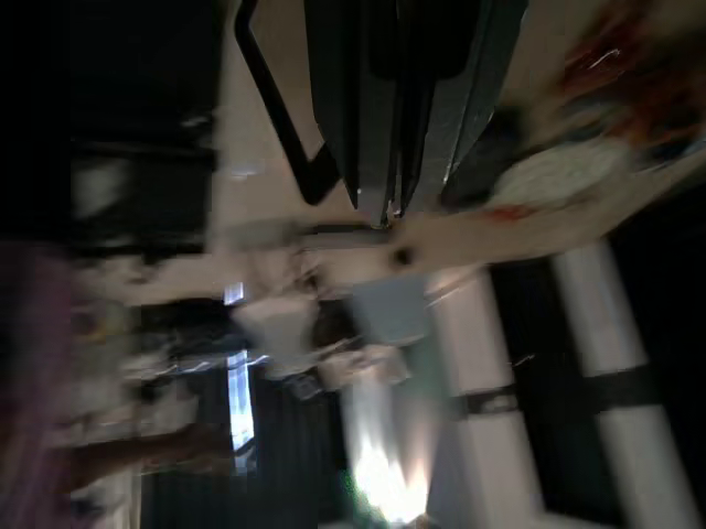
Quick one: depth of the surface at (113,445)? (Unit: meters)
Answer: about 0.857 meters
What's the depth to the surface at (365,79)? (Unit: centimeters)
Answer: about 6.5 centimeters
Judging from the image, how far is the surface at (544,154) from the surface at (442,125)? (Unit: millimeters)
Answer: about 559 millimeters
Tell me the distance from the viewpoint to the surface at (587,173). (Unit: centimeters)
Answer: about 63.8 centimeters
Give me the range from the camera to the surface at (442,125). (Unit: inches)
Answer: about 2.9 inches
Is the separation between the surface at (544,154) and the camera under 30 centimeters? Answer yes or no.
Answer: no
